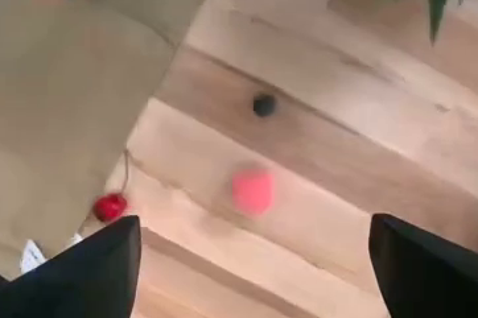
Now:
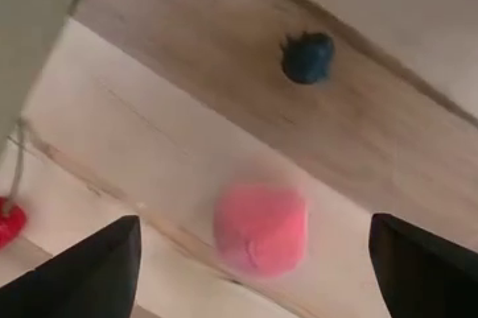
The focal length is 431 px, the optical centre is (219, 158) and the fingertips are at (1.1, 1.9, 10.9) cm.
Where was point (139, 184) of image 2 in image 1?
[188, 179]
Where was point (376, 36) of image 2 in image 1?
[295, 93]
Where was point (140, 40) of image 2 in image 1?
[186, 105]
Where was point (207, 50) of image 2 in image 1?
[218, 107]
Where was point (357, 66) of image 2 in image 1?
[288, 107]
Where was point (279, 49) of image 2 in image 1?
[251, 103]
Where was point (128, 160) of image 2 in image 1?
[182, 166]
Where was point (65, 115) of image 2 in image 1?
[148, 145]
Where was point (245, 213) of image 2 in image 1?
[243, 187]
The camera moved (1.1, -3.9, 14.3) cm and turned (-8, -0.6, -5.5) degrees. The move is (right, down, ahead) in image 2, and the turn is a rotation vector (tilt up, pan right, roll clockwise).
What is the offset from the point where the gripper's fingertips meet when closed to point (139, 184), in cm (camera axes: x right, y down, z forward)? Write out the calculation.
Same point in image 1: (188, 179)
Lens distortion: small
Corrected for the turn = (188, 179) rotated by (8, 0.6, 5.5) degrees = (193, 116)
Disparity in y = 116 - 184 = -68 px
Pixels from centre = 116 - 158 = -42 px
Depth = (focal length * move down - pixels from centre * move ahead) / disparity = (431 * (-3.9) - (-42) * 14.3) / (-68) = (-1680.9 - (-600.6)) / (-68) = -1080.3 / (-68) = 15.9 cm
Right of the camera = (x - centre x) * depth / focal length = (139 - 219) * 15.9 / 431 = -3.0 cm
Down from the camera = (y - centre y) * depth / focal length = (184 - 158) * 15.9 / 431 = 1.0 cm
Offset = (right, down, depth) - fingertips = (-3.0, 1.0, 15.9) - (1.1, 1.9, 10.9) = (-4.1, -0.9, 5.0) cm
Between the fingers? no
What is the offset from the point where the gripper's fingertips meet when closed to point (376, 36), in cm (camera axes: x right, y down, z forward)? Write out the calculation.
Same point in image 1: (295, 93)
Lens distortion: small
Corrected for the turn = (295, 93) rotated by (8, 0.6, 5.5) degrees = (311, 38)
Disparity in x = 311 - 376 = -65 px
Pixels from centre = 311 - 219 = 92 px
Depth = (focal length * move right - pixels from centre * move ahead) / disparity = (431 * 1.1 - 92 * 14.3) / (-65) = (474.1 - 1315.6) / (-65) = -841.5 / (-65) = 12.9 cm
Right of the camera = (x - centre x) * depth / focal length = (376 - 219) * 12.9 / 431 = 4.7 cm
Down from the camera = (y - centre y) * depth / focal length = (36 - 158) * 12.9 / 431 = -3.7 cm
Offset = (right, down, depth) - fingertips = (4.7, -3.7, 12.9) - (1.1, 1.9, 10.9) = (3.6, -5.6, 2.0) cm
Between the fingers? no
